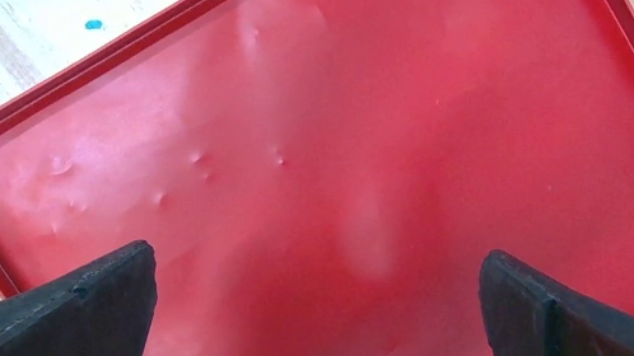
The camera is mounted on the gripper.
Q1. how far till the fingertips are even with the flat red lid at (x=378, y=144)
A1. 6.2 cm

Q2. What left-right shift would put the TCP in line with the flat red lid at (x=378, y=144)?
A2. Right: 2.1 cm

